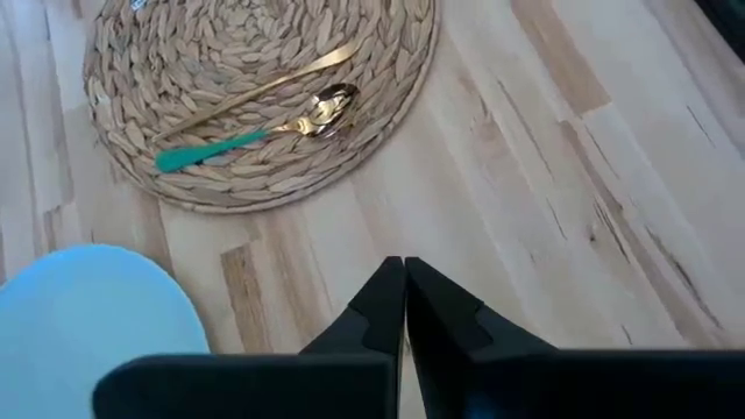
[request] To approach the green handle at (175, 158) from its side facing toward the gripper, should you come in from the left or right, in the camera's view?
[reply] right
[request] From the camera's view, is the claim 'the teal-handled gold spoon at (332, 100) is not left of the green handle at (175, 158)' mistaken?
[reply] no
